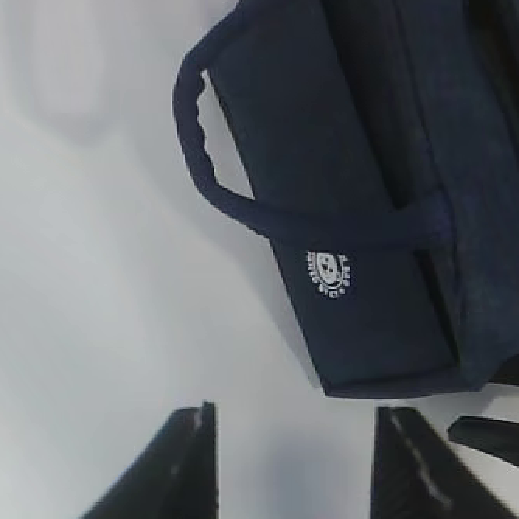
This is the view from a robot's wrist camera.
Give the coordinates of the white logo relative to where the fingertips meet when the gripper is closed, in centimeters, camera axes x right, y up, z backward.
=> (1.9, 3.2, -22.6)
